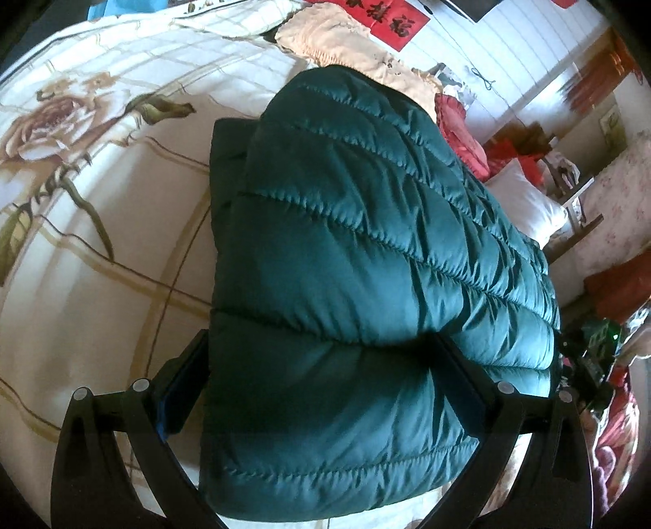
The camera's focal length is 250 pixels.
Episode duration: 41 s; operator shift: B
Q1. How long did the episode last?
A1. The episode lasted 41 s.

Q2. How much distance separates the camera from the point at (310, 231) in millimeters?
A2. 85

Q3. How far away does the point at (504, 317) sit from the point where this was shot in millimeters?
A3. 115

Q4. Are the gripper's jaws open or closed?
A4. The gripper's jaws are open.

Q5. How far is the dark green quilted puffer jacket at (366, 224) from me, looking through this camera in millimeters?
A5. 91

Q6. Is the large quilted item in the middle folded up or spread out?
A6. Folded up

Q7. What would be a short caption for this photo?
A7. Gripper over quilted clothing on a bed

Q8. Report the depth value at the point at (296, 315). Use millimeters.
A8. 80

